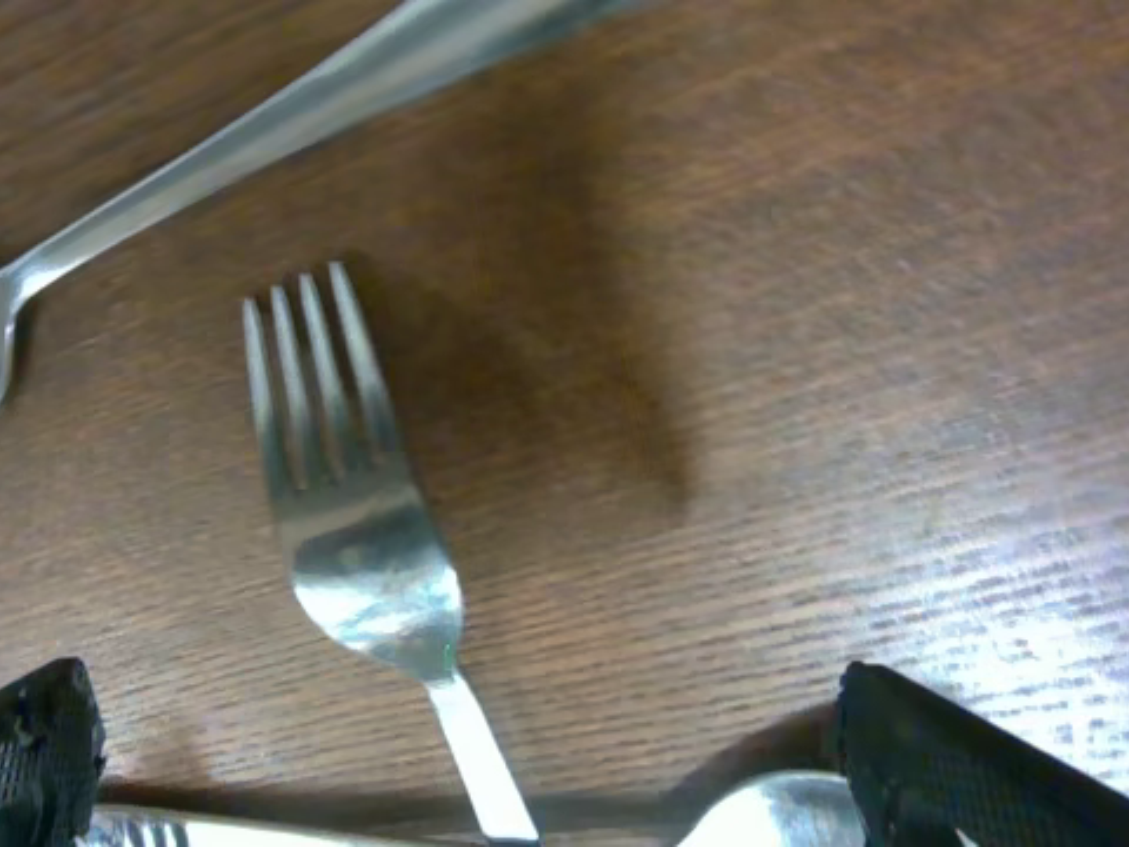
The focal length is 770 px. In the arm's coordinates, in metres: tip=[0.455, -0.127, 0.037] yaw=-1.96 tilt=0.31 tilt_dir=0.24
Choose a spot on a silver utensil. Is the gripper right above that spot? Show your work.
Silver utensil: pixel (372, 572)
Spot straight below the gripper: (507, 579)
Error right in the image ~ -0.019 m
Error up in the image ~ 0.007 m
Image right, in the arm's axes = (cos(yaw), sin(yaw)) = (cos(-1.96), sin(-1.96)) = (-0.379, -0.925)
Image up, in the arm's axes = (-sin(yaw), cos(yaw)) = (0.925, -0.379)
Move = error right * image right + error up * image up = -0.019 * (-0.379, -0.925) + 0.007 * (0.925, -0.379) = (0.014, 0.015) m
Goal = tip + move = (0.455, -0.127) + (0.014, 0.015) = (0.469, -0.112) m
Length of the move = sqrt(0.014**2 + 0.015**2) = 0.021 m
Lined up (within 0.02 m)? 0.021 >= 0.02, so no
